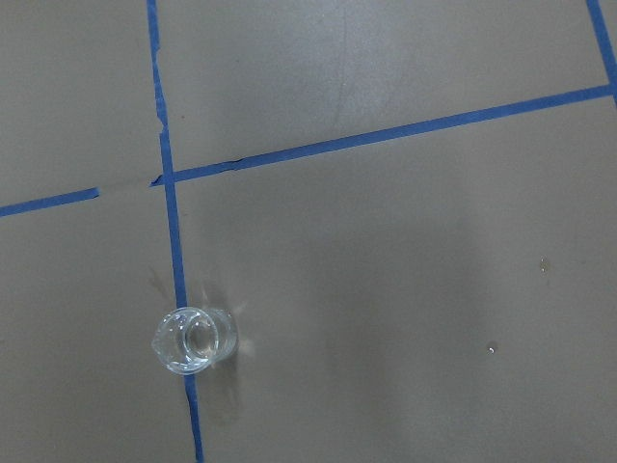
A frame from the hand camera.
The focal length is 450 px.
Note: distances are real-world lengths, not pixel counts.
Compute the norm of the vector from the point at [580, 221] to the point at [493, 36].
About 7.0 in.
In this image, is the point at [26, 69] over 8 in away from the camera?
Yes.
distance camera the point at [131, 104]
About 17.1 in.
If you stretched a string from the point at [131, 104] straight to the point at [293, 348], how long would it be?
About 11.0 in.
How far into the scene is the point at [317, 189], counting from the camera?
About 15.7 in.
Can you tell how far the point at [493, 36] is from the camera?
About 15.6 in.
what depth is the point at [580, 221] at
About 14.4 in.
